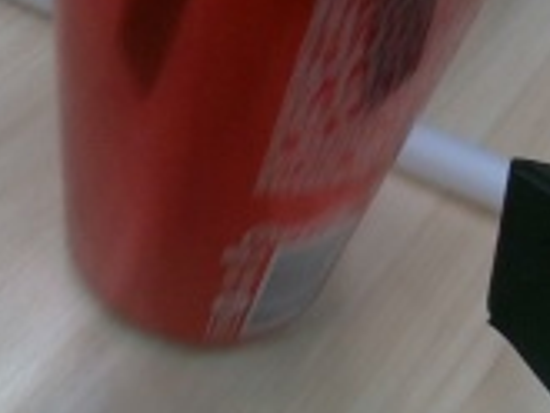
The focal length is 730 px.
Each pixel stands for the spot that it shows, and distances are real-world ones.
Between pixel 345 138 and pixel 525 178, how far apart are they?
0.02 metres

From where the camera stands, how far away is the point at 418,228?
0.17 meters

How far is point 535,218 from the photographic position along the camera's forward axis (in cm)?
9.6

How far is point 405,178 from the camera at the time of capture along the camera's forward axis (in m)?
0.18

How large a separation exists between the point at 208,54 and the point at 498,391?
0.10 m

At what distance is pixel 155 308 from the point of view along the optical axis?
129mm

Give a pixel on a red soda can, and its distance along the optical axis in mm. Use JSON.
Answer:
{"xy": [298, 8], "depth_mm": 73}

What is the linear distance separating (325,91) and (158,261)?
4.6 cm

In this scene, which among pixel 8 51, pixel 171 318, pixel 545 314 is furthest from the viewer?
pixel 8 51

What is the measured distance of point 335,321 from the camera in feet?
0.50

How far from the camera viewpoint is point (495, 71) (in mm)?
204

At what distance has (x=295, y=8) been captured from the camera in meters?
0.07

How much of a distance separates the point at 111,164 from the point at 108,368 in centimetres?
5.1

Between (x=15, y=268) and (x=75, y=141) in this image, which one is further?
(x=15, y=268)

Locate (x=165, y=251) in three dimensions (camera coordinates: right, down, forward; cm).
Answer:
(-1.7, 0.7, 11.3)

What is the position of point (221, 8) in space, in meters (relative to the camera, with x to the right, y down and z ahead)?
(-0.006, -0.020, 0.074)

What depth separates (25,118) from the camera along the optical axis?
164mm
